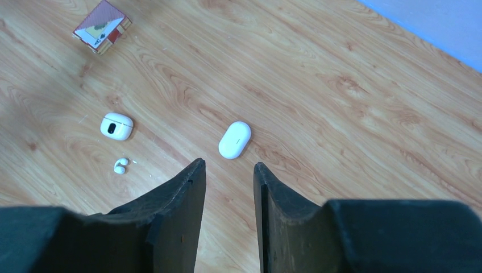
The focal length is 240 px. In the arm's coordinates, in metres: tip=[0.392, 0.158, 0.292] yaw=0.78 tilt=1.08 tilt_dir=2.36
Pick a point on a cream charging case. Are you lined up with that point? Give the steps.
Cream charging case: pixel (236, 136)
Where the gripper would land if lowered straight down: (240, 178)
Gap right in the image ≈ -0.006 m
Gap up in the image ≈ 0.068 m
Image right, in the arm's axes = (cos(yaw), sin(yaw)) = (cos(0.78), sin(0.78)) = (0.711, 0.703)
Image up, in the arm's axes = (-sin(yaw), cos(yaw)) = (-0.703, 0.711)
Move = gap right × image right + gap up × image up = -0.006 × (0.711, 0.703) + 0.068 × (-0.703, 0.711) = (-0.052, 0.044) m
New position = tip + move = (0.392, 0.158) + (-0.052, 0.044) = (0.340, 0.202) m
Distance to move = √((-0.052)² + 0.044²) = 0.068 m
Lined up (within 0.02 m)? 0.068 ≥ 0.02, so no
